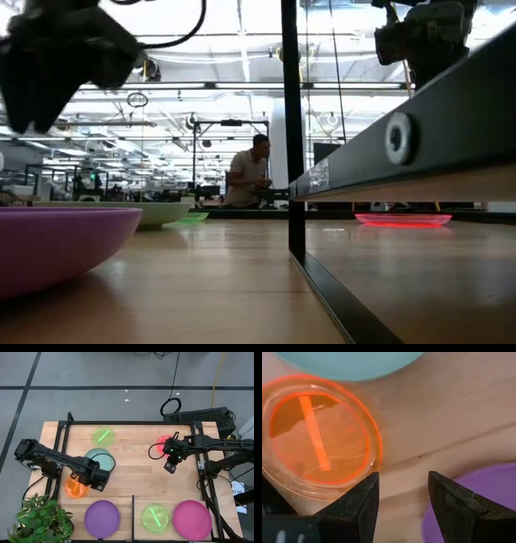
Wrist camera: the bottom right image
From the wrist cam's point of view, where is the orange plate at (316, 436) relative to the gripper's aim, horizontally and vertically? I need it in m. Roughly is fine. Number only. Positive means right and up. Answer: -0.10, 0.00
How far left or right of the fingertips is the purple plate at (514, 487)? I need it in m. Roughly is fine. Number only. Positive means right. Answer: 0.15
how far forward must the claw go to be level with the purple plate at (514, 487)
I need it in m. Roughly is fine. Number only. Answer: 0.10
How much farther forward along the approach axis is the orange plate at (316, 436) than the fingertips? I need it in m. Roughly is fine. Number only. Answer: 0.10
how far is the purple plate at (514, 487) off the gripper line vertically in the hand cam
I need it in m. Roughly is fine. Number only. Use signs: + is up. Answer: -0.07
